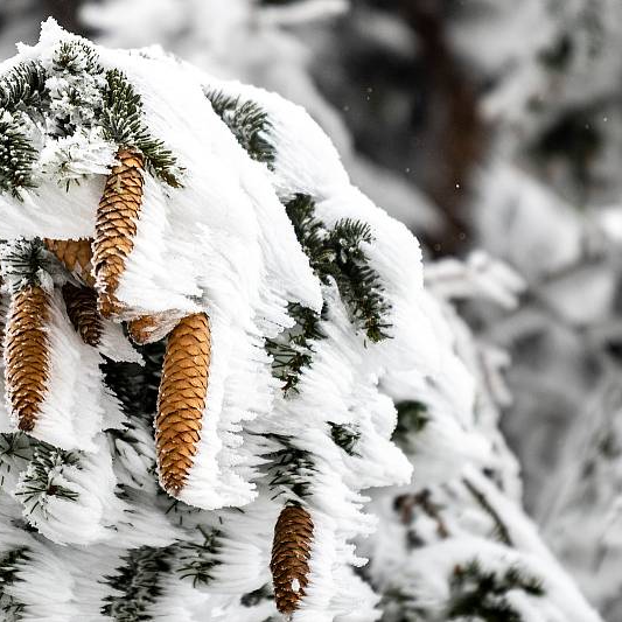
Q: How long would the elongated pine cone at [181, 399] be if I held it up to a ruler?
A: around 0.120 metres
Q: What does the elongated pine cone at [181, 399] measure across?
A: Around 0.030 metres across.
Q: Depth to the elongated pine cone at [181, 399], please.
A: 0.934 metres or so.
